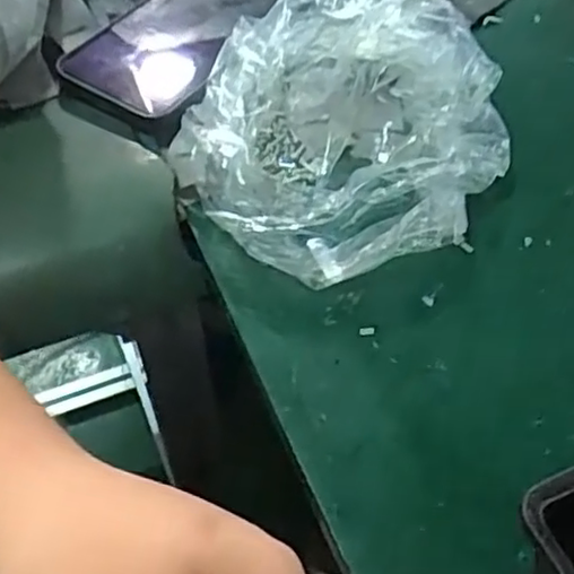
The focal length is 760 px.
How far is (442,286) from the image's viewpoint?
0.35 metres

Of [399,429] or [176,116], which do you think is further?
[176,116]

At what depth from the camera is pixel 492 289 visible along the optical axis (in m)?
0.35

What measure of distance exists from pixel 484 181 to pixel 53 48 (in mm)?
250

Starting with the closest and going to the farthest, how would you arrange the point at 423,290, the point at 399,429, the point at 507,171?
the point at 399,429, the point at 423,290, the point at 507,171

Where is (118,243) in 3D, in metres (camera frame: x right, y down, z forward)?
(-0.079, -0.020, 0.364)

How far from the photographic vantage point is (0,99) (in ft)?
1.30

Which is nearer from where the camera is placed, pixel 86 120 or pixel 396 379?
pixel 396 379

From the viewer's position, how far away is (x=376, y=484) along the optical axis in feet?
0.95

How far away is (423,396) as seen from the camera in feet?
1.01

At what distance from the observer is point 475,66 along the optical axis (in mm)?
382

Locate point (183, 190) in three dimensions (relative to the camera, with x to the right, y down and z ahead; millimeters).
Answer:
(-49, -46, 371)

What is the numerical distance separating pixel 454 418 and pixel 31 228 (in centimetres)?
21.7

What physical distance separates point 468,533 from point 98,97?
278 mm

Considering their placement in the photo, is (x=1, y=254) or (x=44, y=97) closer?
(x=1, y=254)

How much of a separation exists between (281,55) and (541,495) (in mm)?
267

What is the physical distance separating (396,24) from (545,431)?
0.693ft

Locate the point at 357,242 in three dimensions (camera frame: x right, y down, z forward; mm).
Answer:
(32, -20, 345)

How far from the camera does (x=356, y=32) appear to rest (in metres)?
0.38

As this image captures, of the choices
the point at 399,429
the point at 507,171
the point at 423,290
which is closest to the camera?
the point at 399,429

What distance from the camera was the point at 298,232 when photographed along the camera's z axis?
0.35 meters

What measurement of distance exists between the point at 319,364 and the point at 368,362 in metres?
0.02

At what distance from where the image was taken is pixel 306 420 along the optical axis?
11.91 inches
